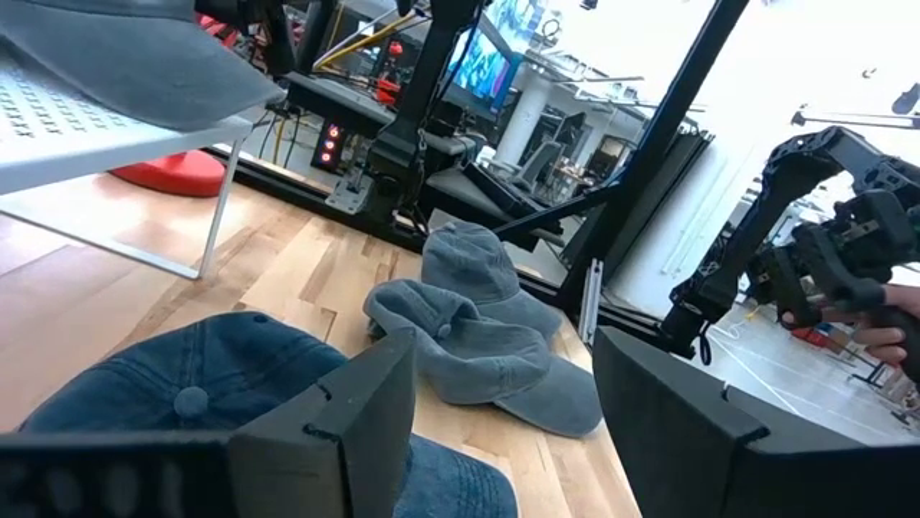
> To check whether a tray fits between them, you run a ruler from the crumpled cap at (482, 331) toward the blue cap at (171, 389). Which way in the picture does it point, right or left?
left
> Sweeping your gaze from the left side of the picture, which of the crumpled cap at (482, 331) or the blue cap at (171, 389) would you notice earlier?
the blue cap
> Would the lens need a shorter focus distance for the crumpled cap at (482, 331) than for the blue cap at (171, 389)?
no
